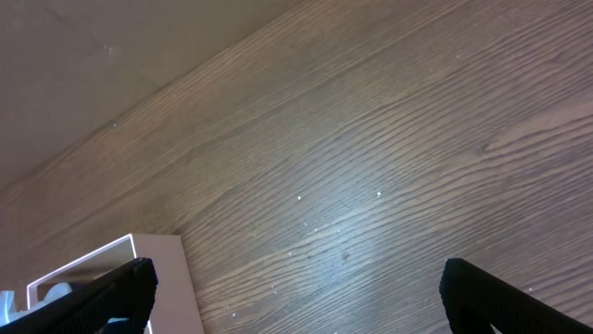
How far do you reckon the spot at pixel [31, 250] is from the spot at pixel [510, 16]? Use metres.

approx. 0.916 metres

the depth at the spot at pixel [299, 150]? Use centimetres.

approx. 46.7 centimetres

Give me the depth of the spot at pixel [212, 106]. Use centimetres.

approx. 53.5 centimetres

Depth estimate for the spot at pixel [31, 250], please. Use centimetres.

approx. 57.6 centimetres

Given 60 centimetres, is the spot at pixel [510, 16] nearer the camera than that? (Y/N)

Y

